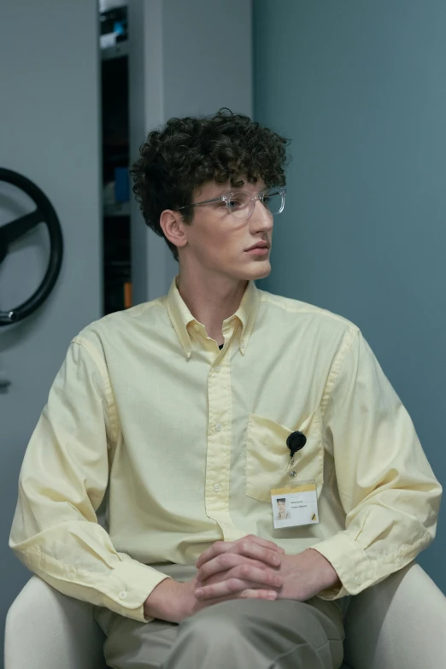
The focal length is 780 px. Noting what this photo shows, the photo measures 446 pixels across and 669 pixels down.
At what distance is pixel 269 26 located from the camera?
8.31 feet

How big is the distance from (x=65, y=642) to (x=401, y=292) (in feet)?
4.03

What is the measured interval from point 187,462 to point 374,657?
0.50 metres

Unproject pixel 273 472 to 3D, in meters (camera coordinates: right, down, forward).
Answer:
(0.10, 0.27, 1.54)

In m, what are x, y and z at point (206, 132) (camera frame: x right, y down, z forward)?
(-0.03, -0.42, 1.62)

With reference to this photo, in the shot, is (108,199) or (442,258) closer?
(442,258)

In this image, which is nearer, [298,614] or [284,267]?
[298,614]

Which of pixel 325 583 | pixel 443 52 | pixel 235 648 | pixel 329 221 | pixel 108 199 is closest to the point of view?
pixel 235 648

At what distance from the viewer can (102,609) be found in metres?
1.48

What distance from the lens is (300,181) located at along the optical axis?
2404 millimetres

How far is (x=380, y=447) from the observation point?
152 cm

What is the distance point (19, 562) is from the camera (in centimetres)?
224

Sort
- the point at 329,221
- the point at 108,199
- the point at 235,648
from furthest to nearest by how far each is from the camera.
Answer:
the point at 108,199, the point at 329,221, the point at 235,648

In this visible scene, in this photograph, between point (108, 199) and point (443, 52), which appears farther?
point (108, 199)

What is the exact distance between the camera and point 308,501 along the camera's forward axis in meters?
1.53

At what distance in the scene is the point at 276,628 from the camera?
46.9 inches

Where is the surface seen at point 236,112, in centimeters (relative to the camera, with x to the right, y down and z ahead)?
(4, -71, 246)

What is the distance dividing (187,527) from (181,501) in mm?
52

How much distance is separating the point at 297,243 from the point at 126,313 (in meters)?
0.92

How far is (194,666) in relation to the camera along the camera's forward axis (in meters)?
1.13

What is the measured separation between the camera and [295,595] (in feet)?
4.36

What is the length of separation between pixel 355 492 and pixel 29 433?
108 centimetres

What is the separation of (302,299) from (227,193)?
92cm
